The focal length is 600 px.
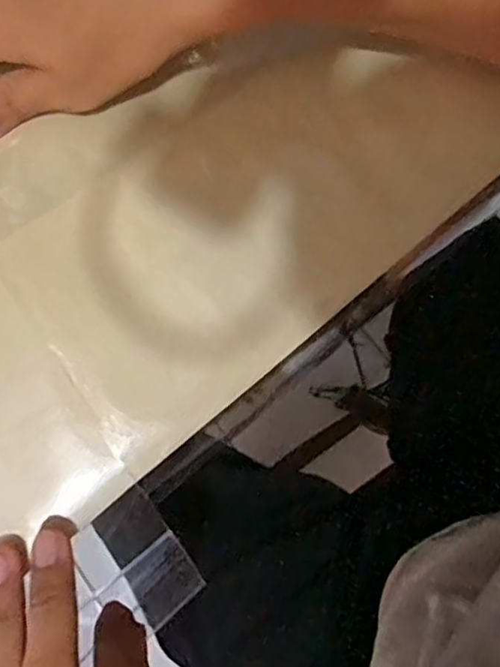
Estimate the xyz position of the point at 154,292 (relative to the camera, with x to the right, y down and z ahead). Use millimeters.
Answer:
(-42, -20, 263)

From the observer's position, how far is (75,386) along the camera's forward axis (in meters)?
0.26

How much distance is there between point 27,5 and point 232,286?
142 millimetres

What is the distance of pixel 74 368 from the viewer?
257mm

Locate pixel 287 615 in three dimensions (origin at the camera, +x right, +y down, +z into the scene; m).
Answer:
(0.028, 0.222, 0.554)

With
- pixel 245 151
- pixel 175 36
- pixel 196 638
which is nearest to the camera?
pixel 175 36

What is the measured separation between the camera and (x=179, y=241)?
26.4cm

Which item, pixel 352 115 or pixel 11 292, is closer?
pixel 11 292

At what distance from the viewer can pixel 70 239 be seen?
10.17 inches

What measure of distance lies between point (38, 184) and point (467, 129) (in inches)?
8.27

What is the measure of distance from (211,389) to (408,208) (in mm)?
128

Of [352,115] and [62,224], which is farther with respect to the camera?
[352,115]

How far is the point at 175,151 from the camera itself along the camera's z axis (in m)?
0.27

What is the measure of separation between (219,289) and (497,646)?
0.26 metres

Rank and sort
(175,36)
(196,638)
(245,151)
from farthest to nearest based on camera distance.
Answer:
(196,638) → (245,151) → (175,36)

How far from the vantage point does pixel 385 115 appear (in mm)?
289

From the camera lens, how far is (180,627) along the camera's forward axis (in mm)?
551

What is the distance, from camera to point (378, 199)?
289 millimetres

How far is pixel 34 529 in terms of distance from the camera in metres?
0.25

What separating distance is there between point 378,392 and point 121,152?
41.6 cm

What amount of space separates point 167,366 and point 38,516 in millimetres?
76

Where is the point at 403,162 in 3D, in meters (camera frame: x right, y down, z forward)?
(0.076, -0.086, 0.293)

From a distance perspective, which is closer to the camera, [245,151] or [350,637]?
[245,151]
